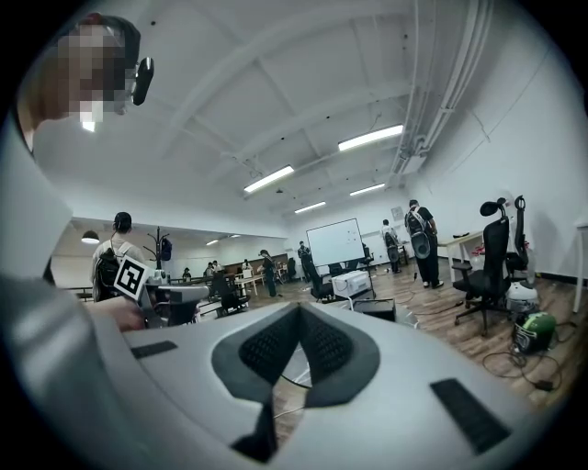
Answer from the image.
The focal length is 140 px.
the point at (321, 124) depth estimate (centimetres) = 250.0
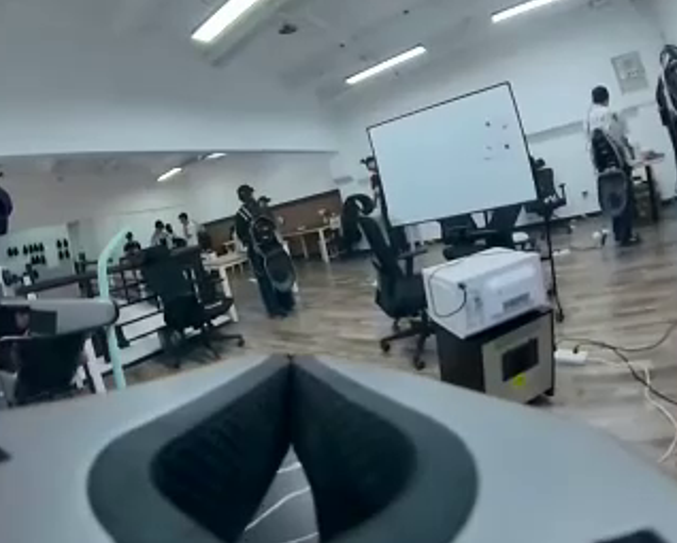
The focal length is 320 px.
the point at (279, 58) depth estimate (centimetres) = 390.2
